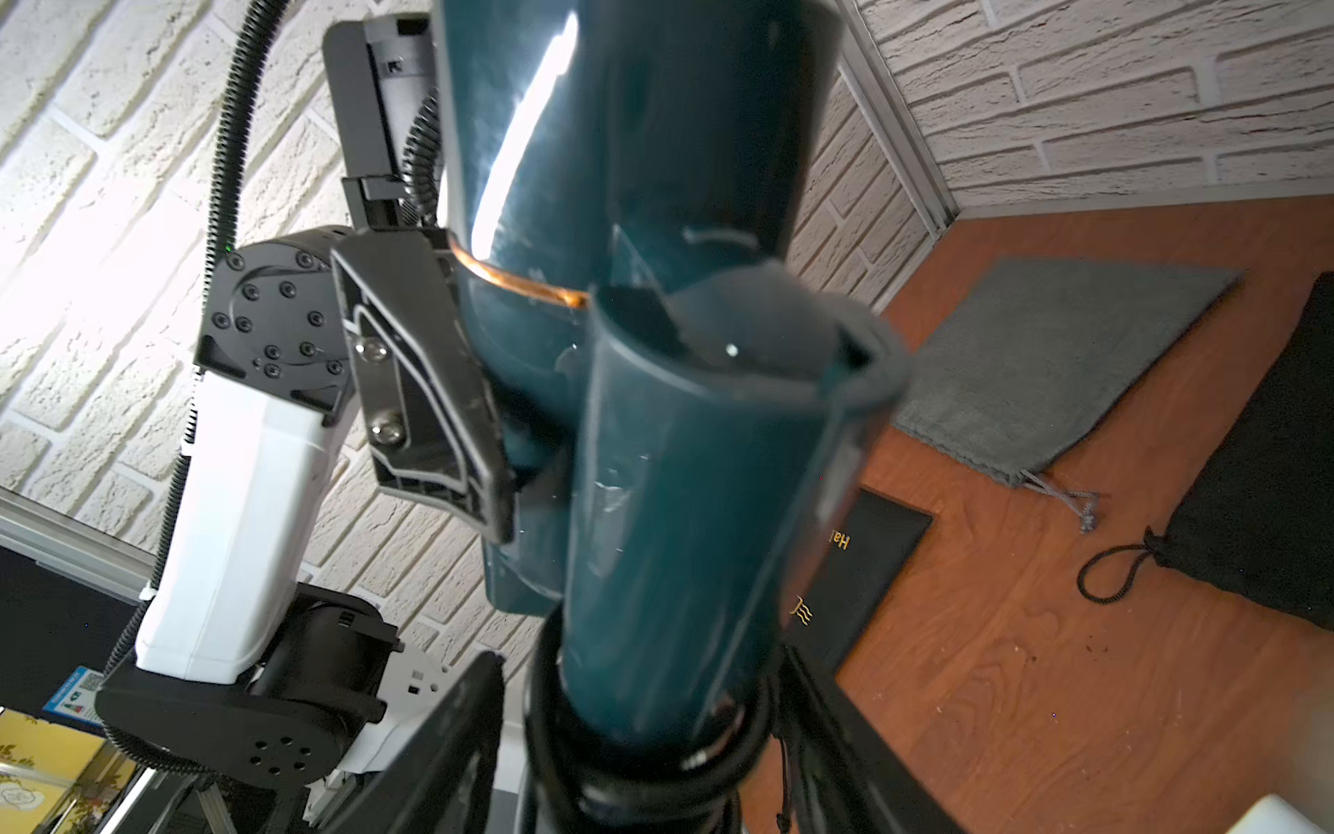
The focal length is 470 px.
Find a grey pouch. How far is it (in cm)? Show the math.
Location: (1047, 361)
Edge pixels: (985, 475), (1110, 261)
Span in pixels = √((1110 - 985)² + (475 - 261)²) = 248 px
True span ≈ 24.6 cm
Distance from the camera = focal length × true span / span in pixels = 470 × 24.6 / 248 = 46.6 cm
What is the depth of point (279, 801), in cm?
30.3
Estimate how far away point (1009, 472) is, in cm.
41.1
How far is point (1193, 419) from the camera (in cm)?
35.4
